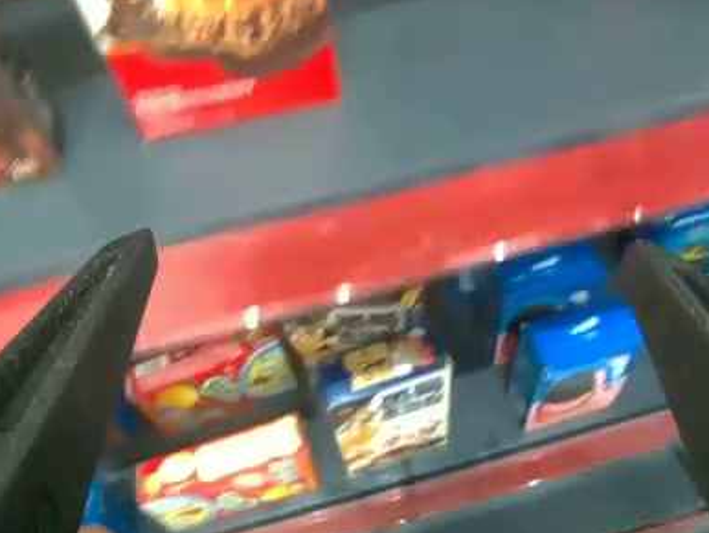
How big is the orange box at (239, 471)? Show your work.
Real size ~ 15.3 cm
Edge pixels: (138, 504), (308, 450)
Apparent size = sqrt((308 - 138)**2 + (504 - 450)**2) = 178 px
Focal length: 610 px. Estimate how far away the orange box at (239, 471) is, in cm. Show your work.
Distance = focal length * real size / apparent size = 610 * 15.3 / 178 = 52.4 cm
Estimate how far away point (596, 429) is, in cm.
60.8
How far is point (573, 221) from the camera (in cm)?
28.1
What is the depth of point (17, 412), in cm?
7.9
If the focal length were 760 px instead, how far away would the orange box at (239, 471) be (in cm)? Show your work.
Distance = focal length * real size / apparent size = 760 * 15.3 / 178 = 65.3 cm
